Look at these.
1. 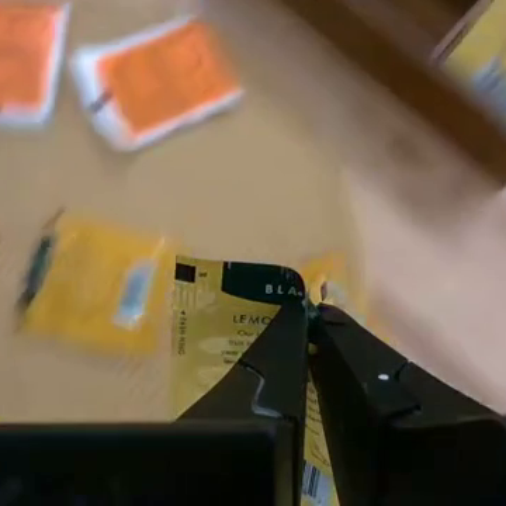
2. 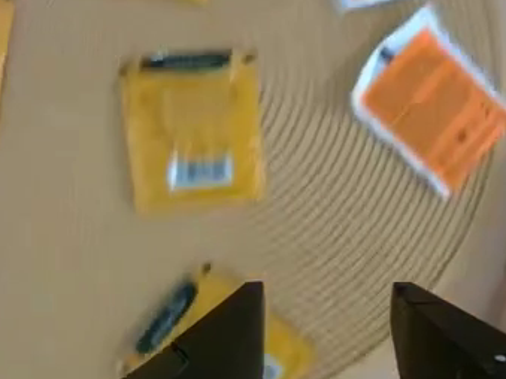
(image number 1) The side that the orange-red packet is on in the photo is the left.
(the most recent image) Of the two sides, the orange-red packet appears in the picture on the right.
